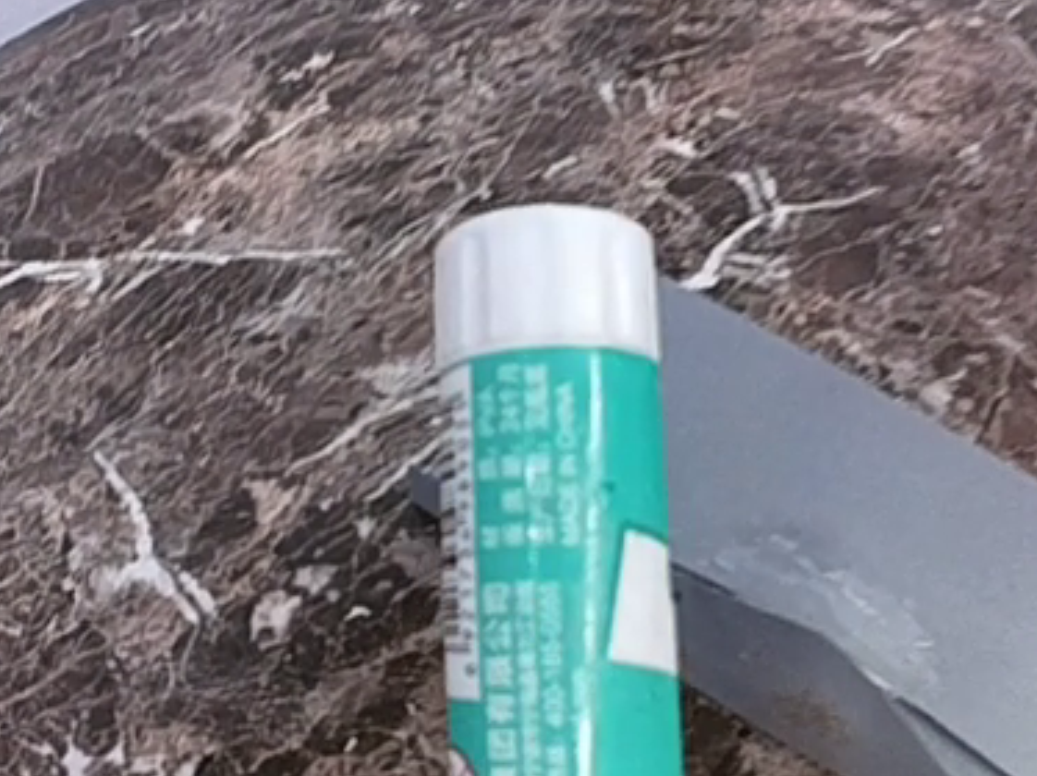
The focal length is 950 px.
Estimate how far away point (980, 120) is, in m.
0.367
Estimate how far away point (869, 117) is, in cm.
36.6
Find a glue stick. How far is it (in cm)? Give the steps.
Location: (558, 572)
Edges: (447, 628), (674, 621)
Span in pixels = √((674 - 447)² + (628 - 621)²) = 227 px
Real span ≈ 2.2 cm
Distance = focal length · real span / span in pixels = 950 · 2.2 / 227 = 9.2 cm
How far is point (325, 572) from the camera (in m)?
0.244
